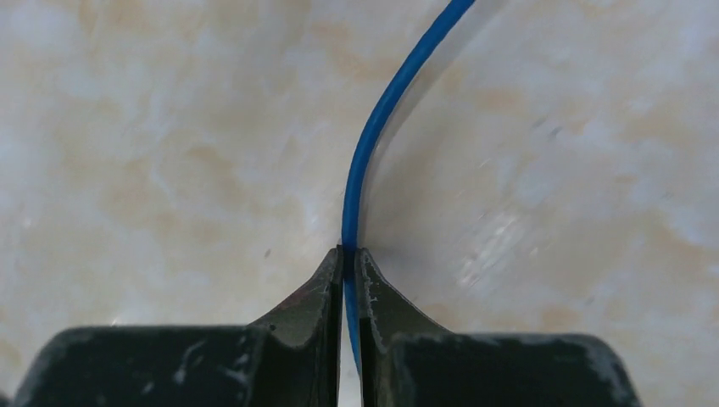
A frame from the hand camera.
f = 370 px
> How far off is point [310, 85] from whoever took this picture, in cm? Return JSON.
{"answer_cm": 14.1}
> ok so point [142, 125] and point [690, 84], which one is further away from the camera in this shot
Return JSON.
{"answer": "point [142, 125]"}
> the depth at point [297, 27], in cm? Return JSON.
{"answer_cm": 13.7}
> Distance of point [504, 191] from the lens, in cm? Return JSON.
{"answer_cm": 13.9}
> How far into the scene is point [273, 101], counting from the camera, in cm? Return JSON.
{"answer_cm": 14.4}
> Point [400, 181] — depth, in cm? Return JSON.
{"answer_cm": 14.3}
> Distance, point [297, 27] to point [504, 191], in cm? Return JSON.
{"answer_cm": 10.0}
